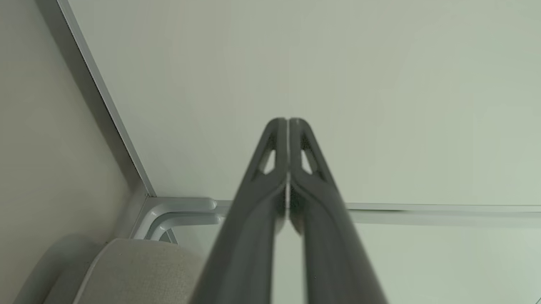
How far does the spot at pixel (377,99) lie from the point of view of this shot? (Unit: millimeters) 637 millimeters
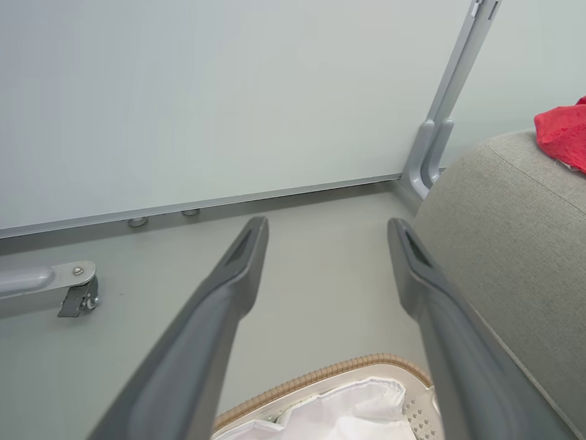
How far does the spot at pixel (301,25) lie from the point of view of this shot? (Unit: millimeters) 460 millimeters
